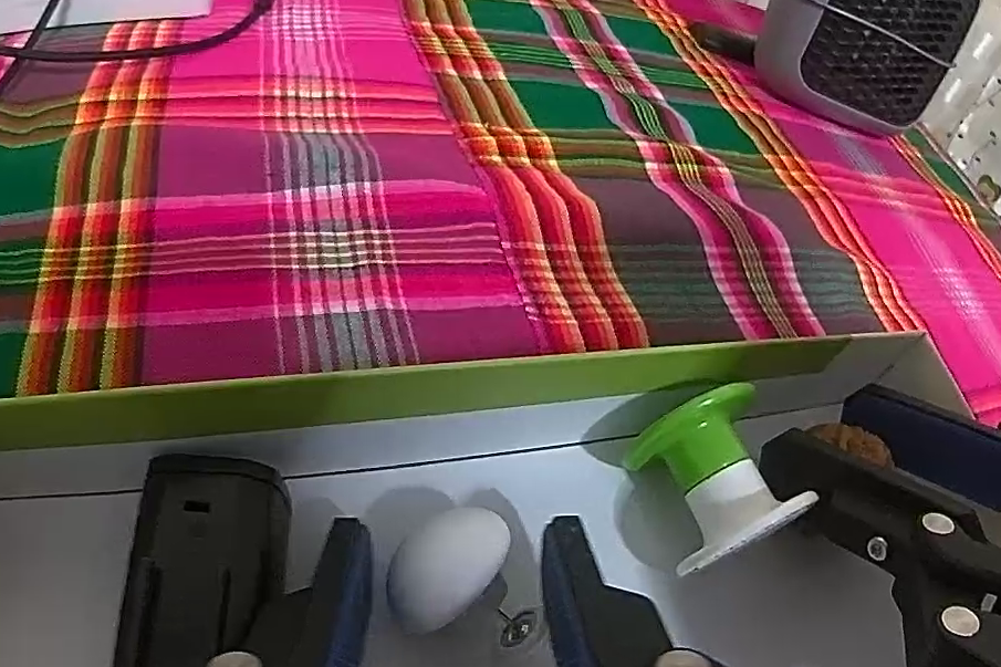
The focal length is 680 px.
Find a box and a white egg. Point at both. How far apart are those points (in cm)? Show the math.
Box: at (254, 397), depth ≈ 11.0 cm
White egg: at (447, 569), depth ≈ 10.9 cm
Difference across the image ≈ 4.3 cm
Depth difference = 11.0 - 10.9 = 0.1 cm
Distance = sqrt(difference across the image^2 + depth difference^2) = sqrt(4.3^2 + 0.1^2) = 4.3 cm
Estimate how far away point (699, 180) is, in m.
0.237
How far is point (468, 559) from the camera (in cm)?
10.9
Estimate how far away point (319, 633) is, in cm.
8.3
